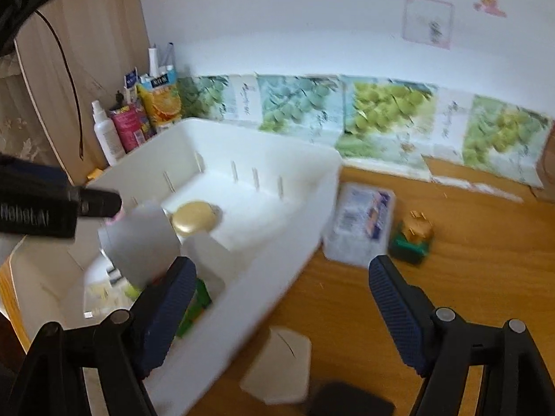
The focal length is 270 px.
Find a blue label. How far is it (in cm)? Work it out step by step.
Pixel: (361, 219)
Edge pixels: (340, 210), (390, 217)
Span in pixels = √((390 - 340)² + (217 - 210)²) = 50 px
Real span ≈ 5.1 cm
Distance = focal length × real span / span in pixels = 270 × 5.1 / 50 = 27.5 cm
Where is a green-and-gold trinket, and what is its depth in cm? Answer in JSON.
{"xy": [412, 235], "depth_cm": 22.9}
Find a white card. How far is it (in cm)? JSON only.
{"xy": [277, 368], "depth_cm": 16.6}
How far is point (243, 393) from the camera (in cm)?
16.8
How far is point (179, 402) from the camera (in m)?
0.137
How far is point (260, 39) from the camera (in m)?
0.414
